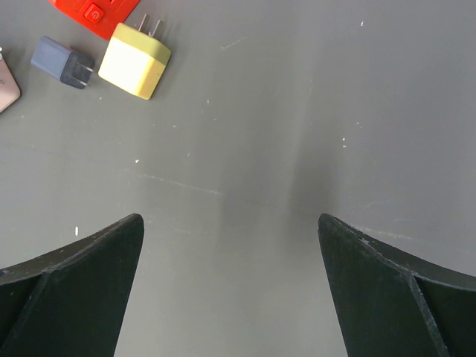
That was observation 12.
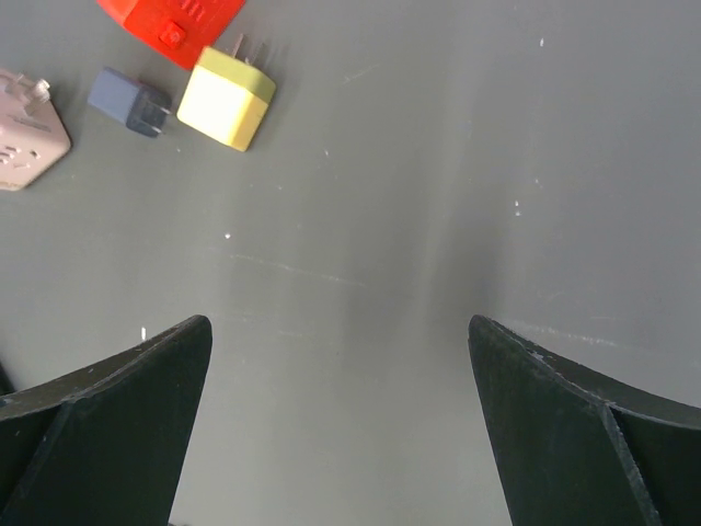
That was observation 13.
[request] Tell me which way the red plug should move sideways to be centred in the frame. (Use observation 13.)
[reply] Right
